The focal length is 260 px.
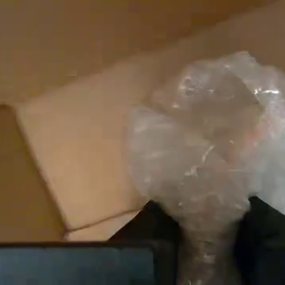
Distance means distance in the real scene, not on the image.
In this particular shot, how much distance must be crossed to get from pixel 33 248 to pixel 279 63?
22.3cm

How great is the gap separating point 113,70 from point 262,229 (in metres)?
0.194

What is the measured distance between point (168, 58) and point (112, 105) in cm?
6.4

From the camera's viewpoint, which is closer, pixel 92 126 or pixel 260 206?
pixel 260 206

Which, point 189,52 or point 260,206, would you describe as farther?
point 189,52

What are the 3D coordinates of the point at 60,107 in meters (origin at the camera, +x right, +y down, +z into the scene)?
(-0.071, -0.031, 0.239)

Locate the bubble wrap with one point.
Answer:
(208, 207)

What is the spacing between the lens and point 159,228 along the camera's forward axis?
0.061 metres

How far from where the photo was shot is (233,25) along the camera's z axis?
20.3 cm

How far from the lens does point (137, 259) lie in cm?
3.4

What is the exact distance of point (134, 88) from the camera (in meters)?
0.226

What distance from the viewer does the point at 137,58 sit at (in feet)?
0.725

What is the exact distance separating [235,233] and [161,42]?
7.09 inches

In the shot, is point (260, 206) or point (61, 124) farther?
point (61, 124)

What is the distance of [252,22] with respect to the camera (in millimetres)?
198

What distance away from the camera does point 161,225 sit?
6.3 cm

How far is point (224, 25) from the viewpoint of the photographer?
8.04 inches

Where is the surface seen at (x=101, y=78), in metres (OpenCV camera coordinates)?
(-0.034, -0.056, 0.228)
